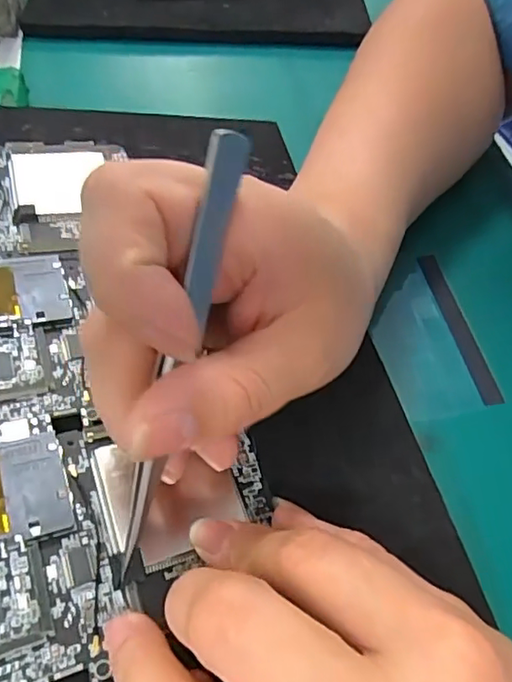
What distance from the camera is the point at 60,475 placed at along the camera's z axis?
17.2 cm

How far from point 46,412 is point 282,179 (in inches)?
7.01

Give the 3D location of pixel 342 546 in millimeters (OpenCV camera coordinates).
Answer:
(22, 52, 139)

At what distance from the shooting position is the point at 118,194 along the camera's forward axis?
0.116 metres

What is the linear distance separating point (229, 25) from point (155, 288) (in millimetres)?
359

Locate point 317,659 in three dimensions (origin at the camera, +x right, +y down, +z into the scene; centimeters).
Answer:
(1.2, 6.2, 10.8)

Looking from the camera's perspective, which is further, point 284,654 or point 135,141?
point 135,141

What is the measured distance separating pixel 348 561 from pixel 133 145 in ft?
0.757

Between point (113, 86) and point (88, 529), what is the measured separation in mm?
352

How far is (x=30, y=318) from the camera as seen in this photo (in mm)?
203

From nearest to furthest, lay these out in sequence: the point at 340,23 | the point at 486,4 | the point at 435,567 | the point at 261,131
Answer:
1. the point at 435,567
2. the point at 486,4
3. the point at 261,131
4. the point at 340,23

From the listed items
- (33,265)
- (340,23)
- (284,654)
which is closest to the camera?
(284,654)

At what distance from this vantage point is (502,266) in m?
0.300

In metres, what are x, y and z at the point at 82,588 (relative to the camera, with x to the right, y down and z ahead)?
(-0.049, 0.070, 0.159)

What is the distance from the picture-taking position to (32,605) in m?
0.154

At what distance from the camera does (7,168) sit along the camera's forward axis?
24.9cm

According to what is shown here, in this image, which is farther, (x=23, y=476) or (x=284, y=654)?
(x=23, y=476)

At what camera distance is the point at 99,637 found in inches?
6.02

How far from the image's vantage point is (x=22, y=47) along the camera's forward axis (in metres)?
0.400

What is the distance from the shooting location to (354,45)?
15.95 inches

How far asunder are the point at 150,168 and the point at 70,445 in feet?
0.334

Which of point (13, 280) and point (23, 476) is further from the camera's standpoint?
point (13, 280)

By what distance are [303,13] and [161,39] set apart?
0.104 m
